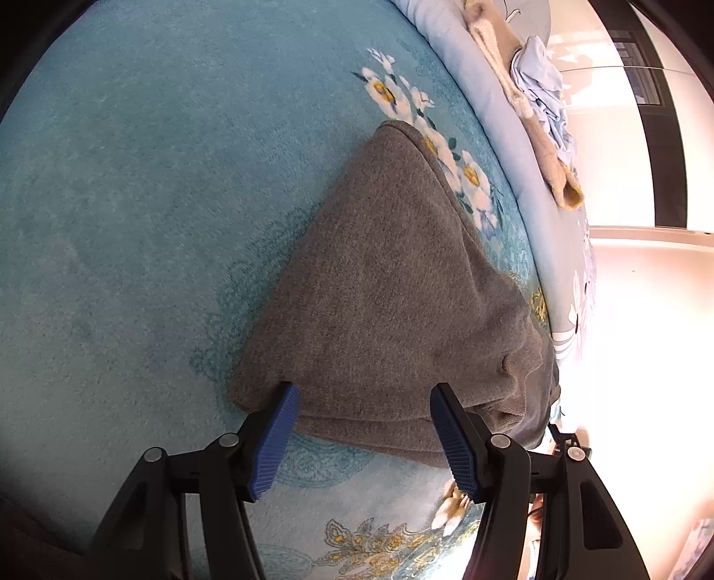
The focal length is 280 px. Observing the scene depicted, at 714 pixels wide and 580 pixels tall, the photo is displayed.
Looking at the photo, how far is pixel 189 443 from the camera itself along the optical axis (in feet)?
0.370

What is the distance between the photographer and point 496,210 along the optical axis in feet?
1.072

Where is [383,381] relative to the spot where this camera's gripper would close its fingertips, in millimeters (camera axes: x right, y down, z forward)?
(14, 7, 37)

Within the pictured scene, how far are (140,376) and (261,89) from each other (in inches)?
7.22

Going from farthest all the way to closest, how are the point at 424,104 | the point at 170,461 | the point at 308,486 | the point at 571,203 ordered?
the point at 571,203
the point at 424,104
the point at 308,486
the point at 170,461

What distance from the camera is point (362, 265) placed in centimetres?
15.7

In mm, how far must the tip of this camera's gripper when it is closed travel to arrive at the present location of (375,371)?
34

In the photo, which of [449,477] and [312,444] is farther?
[449,477]

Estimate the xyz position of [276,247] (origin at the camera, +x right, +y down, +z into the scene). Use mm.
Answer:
(-46, -36, 143)

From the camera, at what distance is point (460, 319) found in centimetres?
20.2

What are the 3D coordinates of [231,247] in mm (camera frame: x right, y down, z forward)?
(-67, -34, 127)

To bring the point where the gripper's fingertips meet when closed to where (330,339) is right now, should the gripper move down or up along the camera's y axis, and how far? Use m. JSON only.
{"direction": "up", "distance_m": 0.021}

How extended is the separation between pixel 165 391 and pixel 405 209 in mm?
177

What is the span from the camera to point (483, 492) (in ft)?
0.196

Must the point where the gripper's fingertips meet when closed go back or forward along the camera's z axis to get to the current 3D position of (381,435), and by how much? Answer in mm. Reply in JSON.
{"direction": "forward", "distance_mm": 38}

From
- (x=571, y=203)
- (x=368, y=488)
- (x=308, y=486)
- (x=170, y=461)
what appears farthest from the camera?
(x=571, y=203)

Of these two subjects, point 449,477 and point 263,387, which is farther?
point 449,477

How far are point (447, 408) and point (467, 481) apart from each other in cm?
3.3

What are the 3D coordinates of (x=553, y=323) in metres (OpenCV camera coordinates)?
(0.430, 0.021, 0.508)

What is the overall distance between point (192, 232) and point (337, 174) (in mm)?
100

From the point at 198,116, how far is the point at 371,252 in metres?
0.135

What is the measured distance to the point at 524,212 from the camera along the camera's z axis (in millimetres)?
368

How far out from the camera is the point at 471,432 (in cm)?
8.2

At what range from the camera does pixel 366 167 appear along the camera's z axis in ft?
0.521

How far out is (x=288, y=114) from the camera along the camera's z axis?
0.140 m

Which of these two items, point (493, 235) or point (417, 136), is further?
point (493, 235)

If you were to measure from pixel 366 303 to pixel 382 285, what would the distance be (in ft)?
0.051
